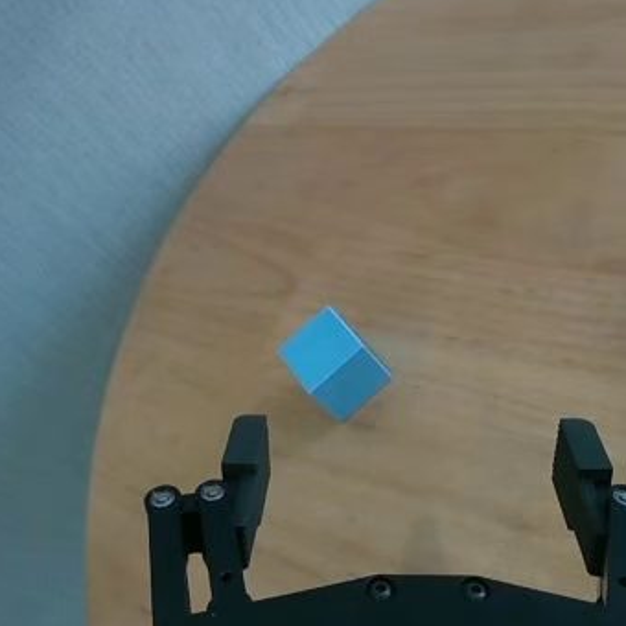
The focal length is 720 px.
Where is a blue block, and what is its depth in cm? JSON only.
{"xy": [328, 358], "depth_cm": 29.6}
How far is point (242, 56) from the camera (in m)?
0.462
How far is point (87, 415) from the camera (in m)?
0.537
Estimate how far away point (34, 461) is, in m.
0.530
